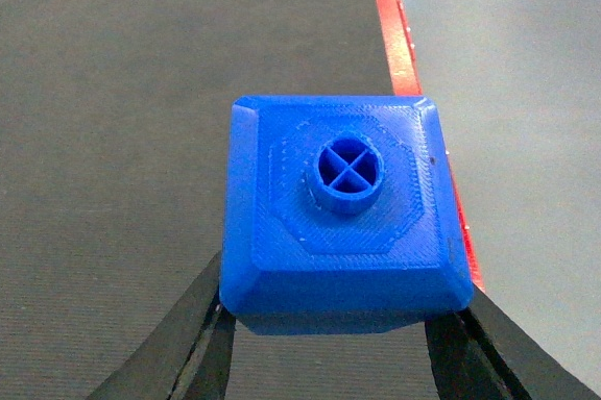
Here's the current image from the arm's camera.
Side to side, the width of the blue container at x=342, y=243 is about 4 cm.
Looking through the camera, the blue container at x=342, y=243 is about 7 cm away.
